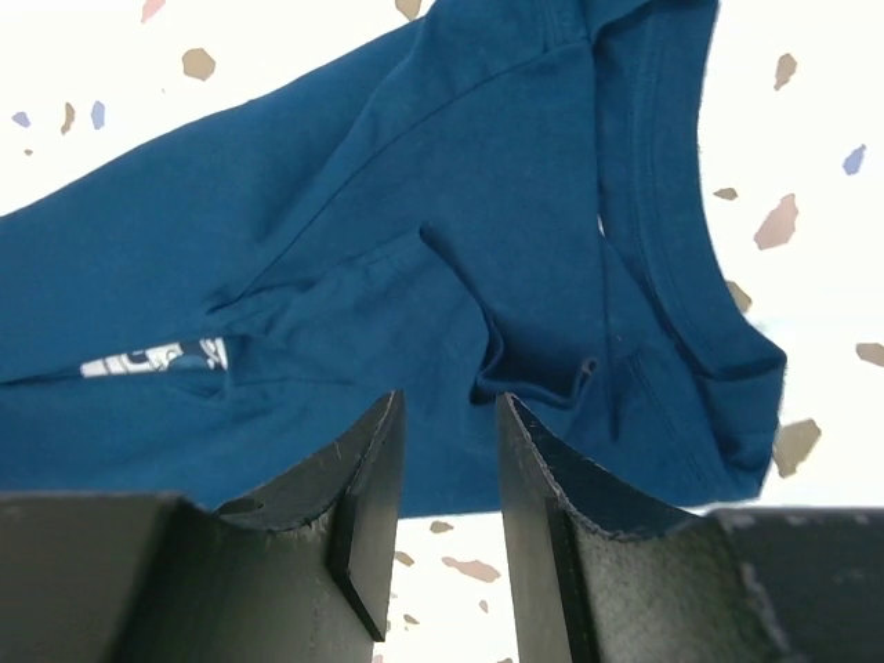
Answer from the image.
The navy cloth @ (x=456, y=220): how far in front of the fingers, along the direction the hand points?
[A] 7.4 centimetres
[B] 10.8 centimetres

[B] 10.8 centimetres

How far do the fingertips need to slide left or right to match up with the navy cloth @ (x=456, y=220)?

Right: 0.3 centimetres.

